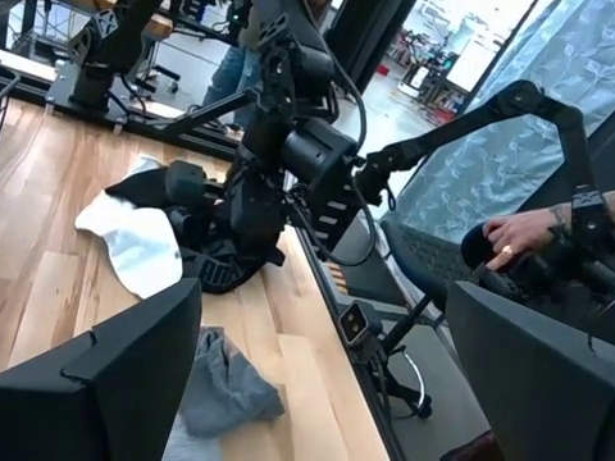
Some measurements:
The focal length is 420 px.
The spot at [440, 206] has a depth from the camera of 2.74m.
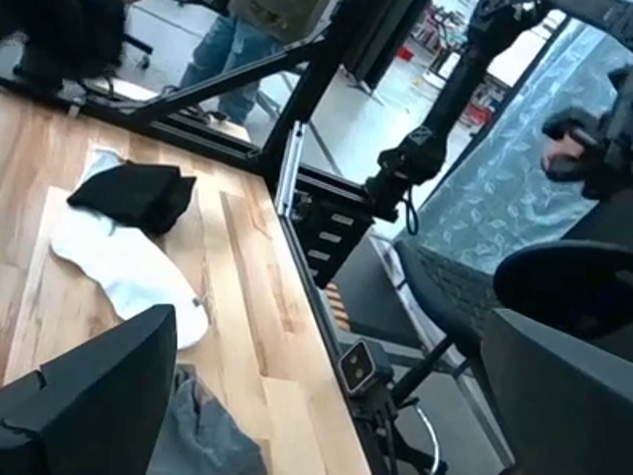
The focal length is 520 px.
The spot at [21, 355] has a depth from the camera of 0.38m.
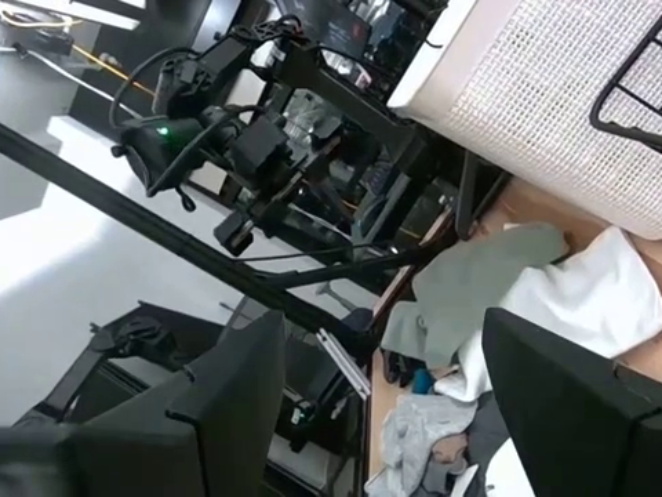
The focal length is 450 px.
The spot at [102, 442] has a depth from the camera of 0.04m.
